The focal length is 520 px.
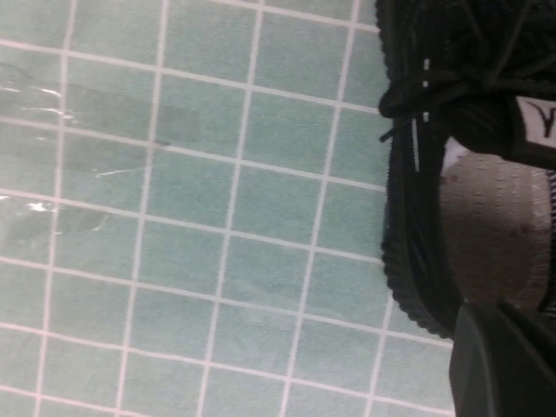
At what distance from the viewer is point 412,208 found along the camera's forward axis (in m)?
0.229

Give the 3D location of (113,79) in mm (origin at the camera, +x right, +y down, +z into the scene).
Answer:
(-89, -70, 287)

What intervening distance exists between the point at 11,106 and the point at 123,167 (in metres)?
0.069

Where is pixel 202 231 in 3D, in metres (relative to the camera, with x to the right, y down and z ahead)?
(-0.043, 0.013, 0.296)

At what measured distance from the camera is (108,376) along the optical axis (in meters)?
0.312

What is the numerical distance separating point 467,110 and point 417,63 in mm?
50

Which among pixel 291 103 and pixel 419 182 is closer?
pixel 419 182

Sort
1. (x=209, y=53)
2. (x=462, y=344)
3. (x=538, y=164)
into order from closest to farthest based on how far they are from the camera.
1. (x=462, y=344)
2. (x=538, y=164)
3. (x=209, y=53)

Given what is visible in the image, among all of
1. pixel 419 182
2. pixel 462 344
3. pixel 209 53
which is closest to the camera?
pixel 462 344

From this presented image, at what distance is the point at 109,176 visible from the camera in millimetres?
296

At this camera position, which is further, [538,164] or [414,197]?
[414,197]

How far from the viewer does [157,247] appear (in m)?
0.300

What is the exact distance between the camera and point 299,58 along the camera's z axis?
0.909ft

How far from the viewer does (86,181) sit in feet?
0.975

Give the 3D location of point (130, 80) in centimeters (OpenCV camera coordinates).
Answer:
(-8.0, -6.9, 28.6)

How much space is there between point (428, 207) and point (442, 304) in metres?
0.047

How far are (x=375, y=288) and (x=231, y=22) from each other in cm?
16.4

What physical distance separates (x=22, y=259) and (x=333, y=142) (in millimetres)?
190

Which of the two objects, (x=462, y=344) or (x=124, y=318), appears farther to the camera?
(x=124, y=318)

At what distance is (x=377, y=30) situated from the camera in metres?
0.271

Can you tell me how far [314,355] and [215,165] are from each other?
0.402 feet

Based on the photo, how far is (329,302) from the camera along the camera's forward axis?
296 millimetres

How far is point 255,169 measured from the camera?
0.288 m
